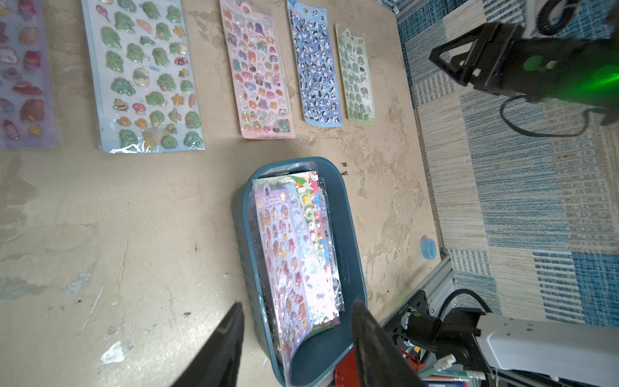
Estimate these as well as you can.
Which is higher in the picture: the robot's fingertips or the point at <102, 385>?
the robot's fingertips
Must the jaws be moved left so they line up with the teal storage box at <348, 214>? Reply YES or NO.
NO
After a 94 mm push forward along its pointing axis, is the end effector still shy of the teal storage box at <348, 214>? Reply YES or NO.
YES
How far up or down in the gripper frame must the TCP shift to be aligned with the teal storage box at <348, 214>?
91 mm down
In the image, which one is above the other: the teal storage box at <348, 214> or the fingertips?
the teal storage box at <348, 214>
